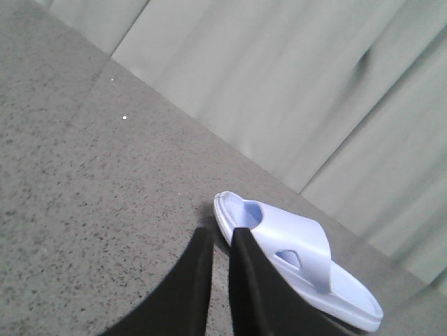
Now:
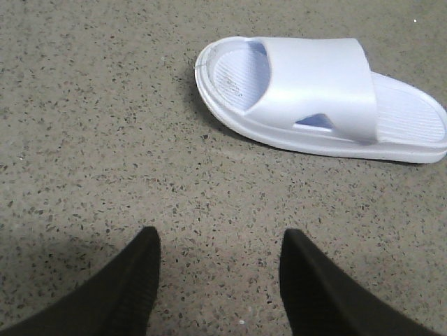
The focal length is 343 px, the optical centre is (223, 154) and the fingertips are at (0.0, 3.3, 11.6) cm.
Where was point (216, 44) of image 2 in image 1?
[228, 192]
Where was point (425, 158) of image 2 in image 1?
[363, 323]
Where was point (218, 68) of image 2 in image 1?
[227, 206]
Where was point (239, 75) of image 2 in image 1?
[236, 217]
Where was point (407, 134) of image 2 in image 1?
[349, 299]
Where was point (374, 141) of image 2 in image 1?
[327, 290]
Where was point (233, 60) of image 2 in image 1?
[234, 208]
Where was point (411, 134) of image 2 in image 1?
[352, 300]
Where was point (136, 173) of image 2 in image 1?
[163, 246]
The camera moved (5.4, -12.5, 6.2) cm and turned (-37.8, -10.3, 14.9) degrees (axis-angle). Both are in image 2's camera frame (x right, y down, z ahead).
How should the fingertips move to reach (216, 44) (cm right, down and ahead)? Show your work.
Same point in image 1: (228, 192)
Lens distortion: small
With the camera's turn undone = (228, 192) rotated by (37.8, 10.3, -14.9) degrees = (276, -69)
Shift in y = -69 - 44 = -113 px
Pixels from centre = -69 - 154 = -223 px
Depth = (focal length * move down - pixels from centre * move ahead) / shift = (343 * (-12.5) - (-223) * 6.2) / (-113) = (-4287.5 - (-1382.6)) / (-113) = -2904.9 / (-113) = 25.7 cm
Right of the camera = (x - centre x) * depth / focal length = (216 - 223) * 25.7 / 343 = -0.5 cm
Down from the camera = (y - centre y) * depth / focal length = (44 - 154) * 25.7 / 343 = -8.2 cm
Offset = (right, down, depth) - fingertips = (-0.5, -8.2, 25.7) - (0.0, 3.3, 11.6) = (-0.5, -11.5, 14.1) cm
Between the fingers? no
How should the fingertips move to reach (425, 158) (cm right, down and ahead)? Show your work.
Same point in image 1: (363, 323)
Lens distortion: small
With the camera's turn undone = (363, 323) rotated by (37.8, 10.3, -14.9) degrees = (443, 38)
Shift in y = 38 - 158 = -120 px
Pixels from centre = 38 - 154 = -116 px
Depth = (focal length * move down - pixels from centre * move ahead) / shift = (343 * (-12.5) - (-116) * 6.2) / (-120) = (-4287.5 - (-719.2)) / (-120) = -3568.3 / (-120) = 29.7 cm
Right of the camera ~ 17.2 cm
Down from the camera ~ 0.4 cm
Offset = (right, down, depth) - fingertips = (17.2, 0.4, 29.7) - (0.0, 3.3, 11.6) = (17.2, -2.9, 18.1) cm
Between the fingers? no
